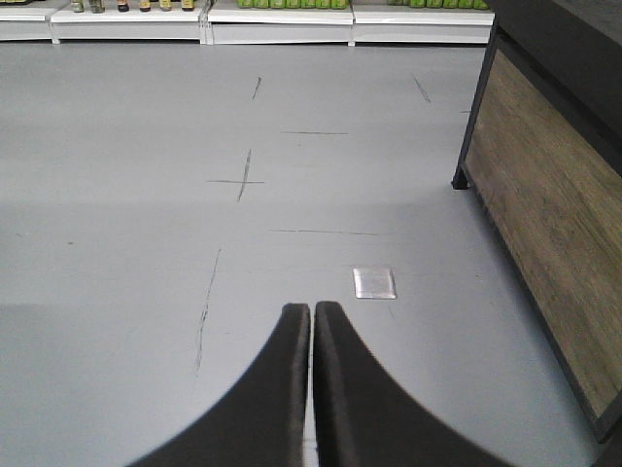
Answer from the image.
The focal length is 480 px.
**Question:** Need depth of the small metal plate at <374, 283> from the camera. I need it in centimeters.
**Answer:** Maybe 141.3 cm.

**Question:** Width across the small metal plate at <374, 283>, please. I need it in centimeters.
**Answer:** Around 11.7 cm across.

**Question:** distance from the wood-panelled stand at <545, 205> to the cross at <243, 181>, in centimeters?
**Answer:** approx 106.5 cm

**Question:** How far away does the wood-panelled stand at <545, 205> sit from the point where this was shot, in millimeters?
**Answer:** I'd estimate 1164 mm.

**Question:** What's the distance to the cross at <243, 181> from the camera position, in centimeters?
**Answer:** Depth: 183.7 cm.

